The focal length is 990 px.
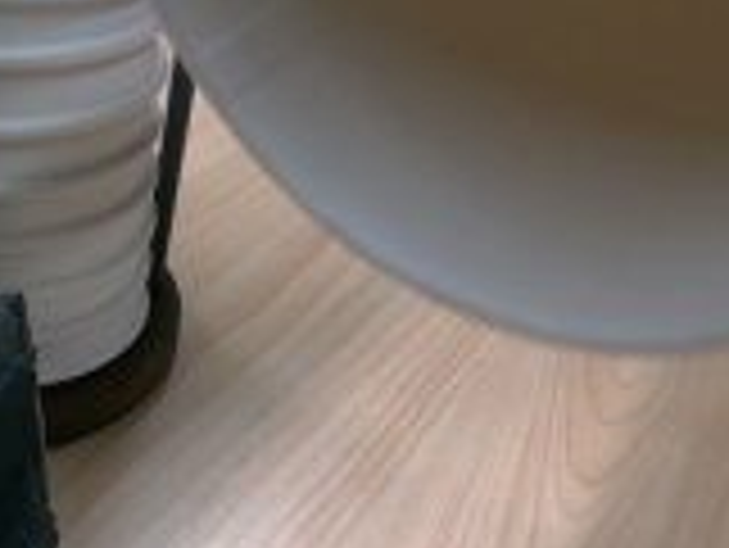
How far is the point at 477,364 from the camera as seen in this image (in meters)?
0.306

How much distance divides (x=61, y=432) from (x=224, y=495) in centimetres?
4.3

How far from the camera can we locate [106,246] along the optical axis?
23.7 cm

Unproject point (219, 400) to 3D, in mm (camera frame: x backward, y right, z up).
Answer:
(-271, -39, -35)

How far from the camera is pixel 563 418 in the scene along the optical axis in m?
0.291

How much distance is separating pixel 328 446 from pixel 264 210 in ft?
0.400

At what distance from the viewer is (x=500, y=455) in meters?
0.274

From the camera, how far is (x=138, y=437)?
255mm

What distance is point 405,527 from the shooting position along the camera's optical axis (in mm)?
245

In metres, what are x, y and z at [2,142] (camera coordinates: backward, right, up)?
(-0.203, -0.073, 0.026)

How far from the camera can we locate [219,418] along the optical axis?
10.45 inches

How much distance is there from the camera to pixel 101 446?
249mm

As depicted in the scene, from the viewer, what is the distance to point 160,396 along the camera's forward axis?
26.9 cm

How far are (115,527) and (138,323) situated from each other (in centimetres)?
5.9

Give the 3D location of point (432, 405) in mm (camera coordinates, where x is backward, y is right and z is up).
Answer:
(-286, 20, -39)

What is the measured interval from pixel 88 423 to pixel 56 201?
0.201 ft

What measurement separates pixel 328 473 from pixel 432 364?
0.061 metres
